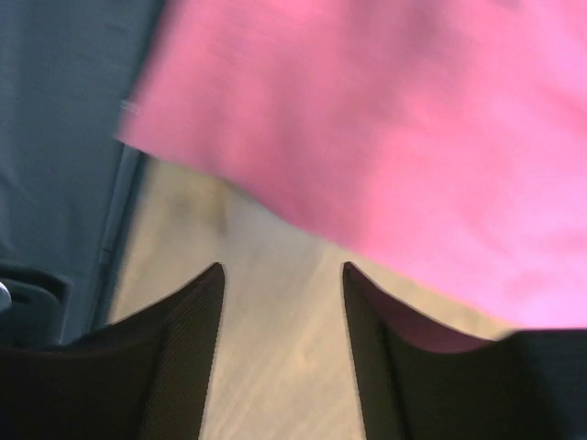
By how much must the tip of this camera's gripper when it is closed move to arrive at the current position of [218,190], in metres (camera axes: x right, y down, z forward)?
(-0.027, -0.033, 0.007)

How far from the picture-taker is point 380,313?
0.295 feet

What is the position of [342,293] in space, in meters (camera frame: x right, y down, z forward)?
(0.025, 0.039, 0.195)

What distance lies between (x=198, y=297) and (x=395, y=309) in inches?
2.29

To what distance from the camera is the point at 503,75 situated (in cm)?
13.4

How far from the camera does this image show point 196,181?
0.15 meters

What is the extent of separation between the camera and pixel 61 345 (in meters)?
0.19

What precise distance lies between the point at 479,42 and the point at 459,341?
112mm

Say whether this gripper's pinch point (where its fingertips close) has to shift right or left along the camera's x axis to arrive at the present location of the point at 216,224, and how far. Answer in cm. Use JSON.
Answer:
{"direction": "left", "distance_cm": 3.0}

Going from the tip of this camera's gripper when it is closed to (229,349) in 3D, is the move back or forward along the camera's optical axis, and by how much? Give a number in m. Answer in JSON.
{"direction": "forward", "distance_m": 0.062}

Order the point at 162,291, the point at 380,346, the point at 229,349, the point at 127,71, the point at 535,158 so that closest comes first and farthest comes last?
1. the point at 380,346
2. the point at 127,71
3. the point at 535,158
4. the point at 162,291
5. the point at 229,349

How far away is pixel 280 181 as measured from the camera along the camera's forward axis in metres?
0.16

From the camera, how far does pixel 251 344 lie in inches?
8.29

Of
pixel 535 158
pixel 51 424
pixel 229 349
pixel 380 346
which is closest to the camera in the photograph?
pixel 51 424

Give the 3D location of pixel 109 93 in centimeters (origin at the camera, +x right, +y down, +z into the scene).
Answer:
(-6.9, -4.7, 13.2)

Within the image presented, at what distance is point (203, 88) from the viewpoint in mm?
133

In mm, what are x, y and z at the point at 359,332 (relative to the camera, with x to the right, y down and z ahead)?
(20, 34, 112)

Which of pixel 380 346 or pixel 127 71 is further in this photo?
pixel 127 71

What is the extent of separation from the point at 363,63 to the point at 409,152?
0.04 metres

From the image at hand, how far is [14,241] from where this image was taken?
16.1 centimetres

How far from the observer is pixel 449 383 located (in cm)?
5.0

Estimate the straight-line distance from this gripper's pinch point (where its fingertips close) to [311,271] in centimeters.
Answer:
3.9

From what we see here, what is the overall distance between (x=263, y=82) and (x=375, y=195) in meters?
0.07

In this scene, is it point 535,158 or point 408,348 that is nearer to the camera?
point 408,348

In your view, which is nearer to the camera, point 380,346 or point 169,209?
point 380,346

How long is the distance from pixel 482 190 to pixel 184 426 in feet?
0.49

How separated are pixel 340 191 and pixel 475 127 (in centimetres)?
6.0
